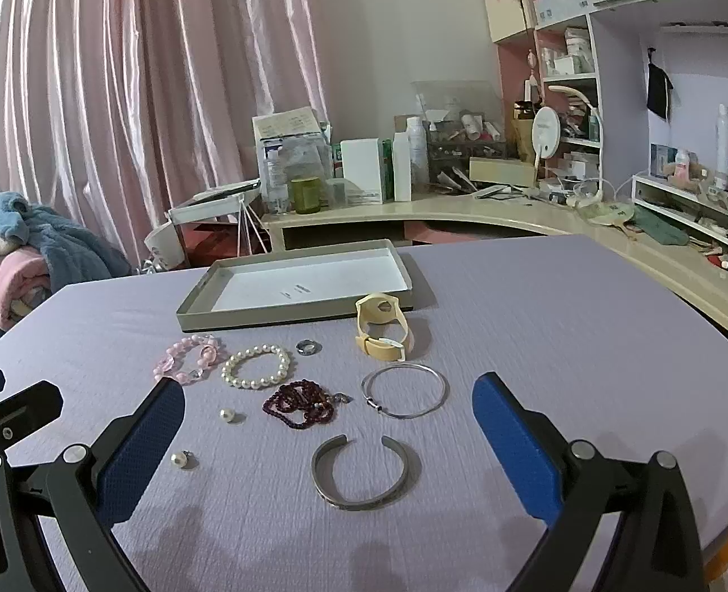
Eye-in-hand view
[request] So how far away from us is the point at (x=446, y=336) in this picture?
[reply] The camera depth at the point at (x=446, y=336) is 14.2 inches.
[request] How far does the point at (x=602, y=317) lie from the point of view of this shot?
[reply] The camera's distance to the point at (x=602, y=317) comes out to 13.9 inches.
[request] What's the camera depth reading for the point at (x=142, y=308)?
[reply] The camera sees the point at (x=142, y=308) at a depth of 18.6 inches.
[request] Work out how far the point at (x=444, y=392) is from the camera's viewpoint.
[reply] The point at (x=444, y=392) has a depth from the camera of 11.3 inches.
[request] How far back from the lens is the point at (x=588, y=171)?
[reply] The photo places the point at (x=588, y=171) at a depth of 34.0 inches.
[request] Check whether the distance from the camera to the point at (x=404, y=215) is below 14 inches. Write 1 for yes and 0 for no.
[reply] 0
